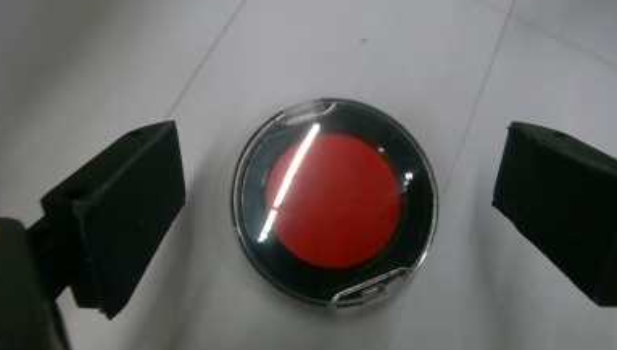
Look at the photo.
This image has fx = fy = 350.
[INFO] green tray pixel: Not in this picture
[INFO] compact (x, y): (335,200)
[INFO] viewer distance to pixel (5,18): 118 millimeters
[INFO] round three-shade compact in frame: False
